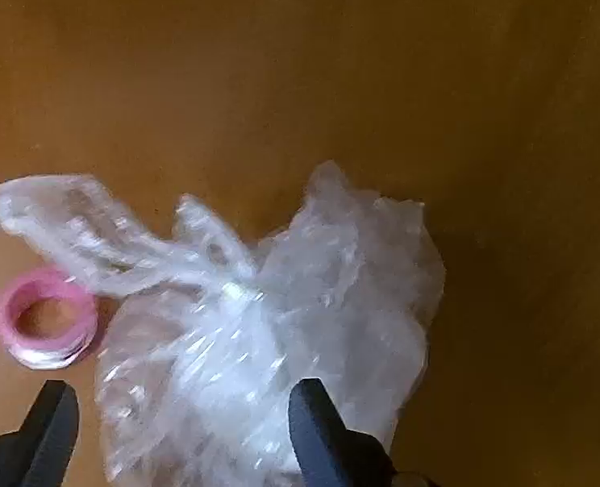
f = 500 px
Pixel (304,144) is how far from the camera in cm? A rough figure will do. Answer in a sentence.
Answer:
Pixel (304,144) sits about 24 cm away.
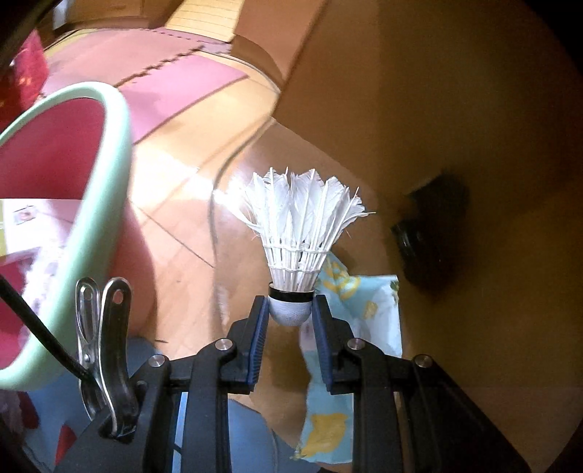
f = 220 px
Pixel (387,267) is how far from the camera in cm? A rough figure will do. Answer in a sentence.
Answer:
Pixel (387,267) sits about 31 cm away.
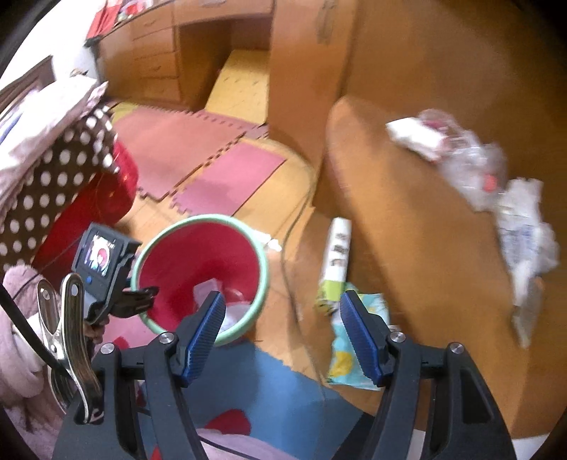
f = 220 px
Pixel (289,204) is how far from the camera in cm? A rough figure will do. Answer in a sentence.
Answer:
Pixel (289,204) sits about 77 cm away.
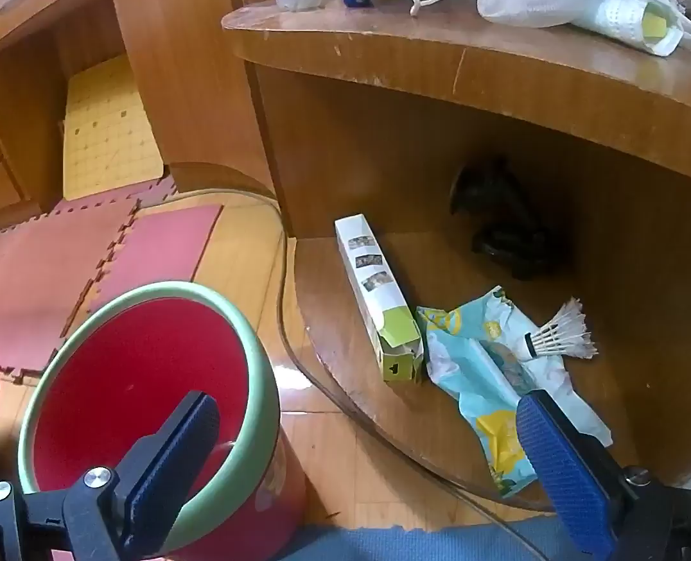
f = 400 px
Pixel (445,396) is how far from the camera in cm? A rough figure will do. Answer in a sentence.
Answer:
Pixel (445,396) sits about 38 cm away.
